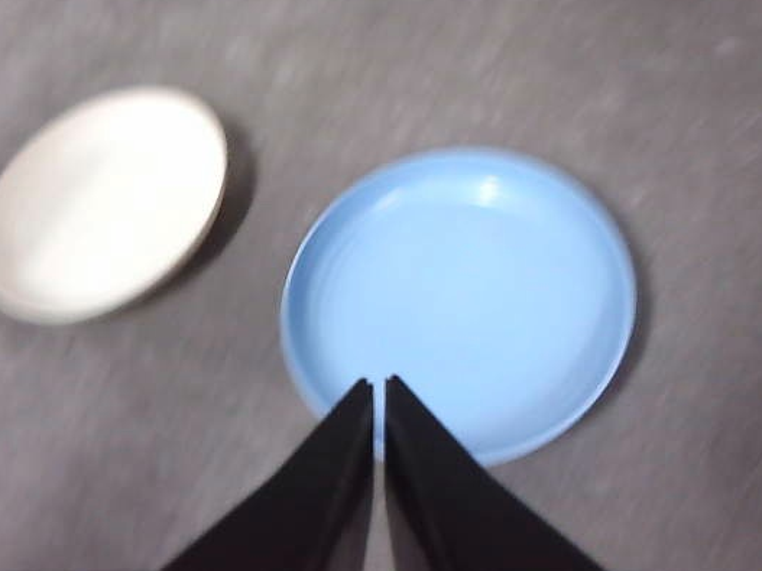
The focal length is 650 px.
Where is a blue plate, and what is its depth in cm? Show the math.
Location: (459, 301)
Edges: (298, 251), (627, 346)
Span in pixels = sqrt((627 - 298)^2 + (346 - 251)^2) = 342 px
True span ≈ 19.9 cm
Depth = focal length * true span / span in pixels = 650 * 19.9 / 342 = 37.8 cm
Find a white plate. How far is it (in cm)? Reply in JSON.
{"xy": [103, 201], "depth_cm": 50.1}
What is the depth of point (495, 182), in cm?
41.8
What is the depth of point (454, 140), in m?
0.458
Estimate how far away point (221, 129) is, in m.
0.522
